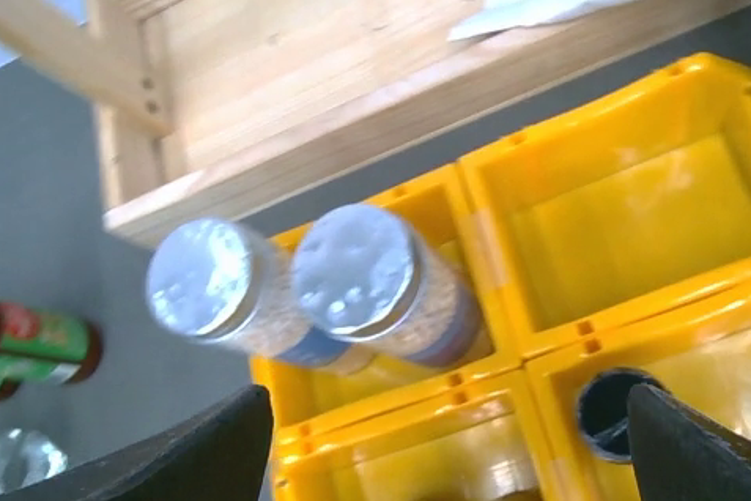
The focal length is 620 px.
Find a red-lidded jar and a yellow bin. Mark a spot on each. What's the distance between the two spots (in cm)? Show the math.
Red-lidded jar: at (11, 341), depth ≈ 40.9 cm
Yellow bin: at (673, 189), depth ≈ 37.9 cm
Difference across the image ≈ 44.2 cm
Depth difference = 40.9 - 37.9 = 3.0 cm
Distance = √(difference across the image² + depth difference²) = √(44.2² + 3.0²) = 44.3 cm
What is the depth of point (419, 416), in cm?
31.5
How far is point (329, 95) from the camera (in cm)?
46.4
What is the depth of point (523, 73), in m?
0.399
